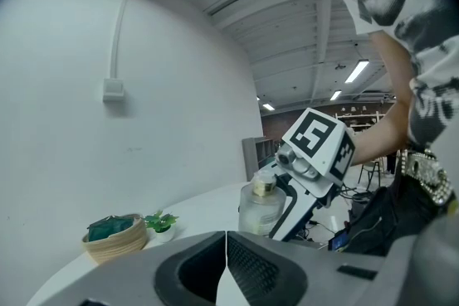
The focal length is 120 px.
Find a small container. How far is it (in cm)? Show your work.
Location: (261, 206)
Opposite edges: (239, 199), (284, 205)
Span in the image = √((284 − 239)² + (205 − 199)²) = 45 px
Real span ≈ 6.2 cm
Distance from the camera = focal length × real span / span in the image = 120 × 6.2 / 45 = 16.5 cm
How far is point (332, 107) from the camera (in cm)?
416.3
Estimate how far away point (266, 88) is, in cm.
366.6
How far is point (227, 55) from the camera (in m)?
1.225
